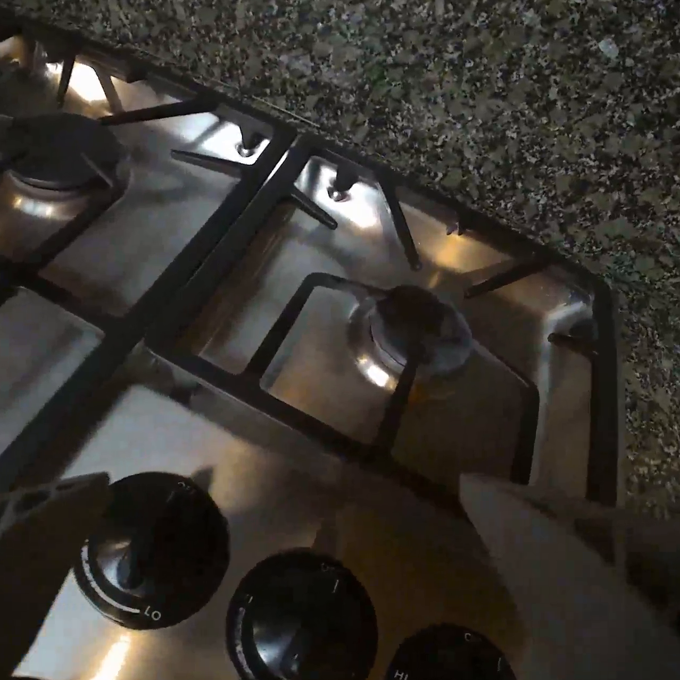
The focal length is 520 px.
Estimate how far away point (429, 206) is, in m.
0.383
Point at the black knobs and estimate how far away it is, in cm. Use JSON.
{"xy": [299, 628], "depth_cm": 20.5}
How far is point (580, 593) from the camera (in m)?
0.072
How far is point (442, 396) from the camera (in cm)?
30.4
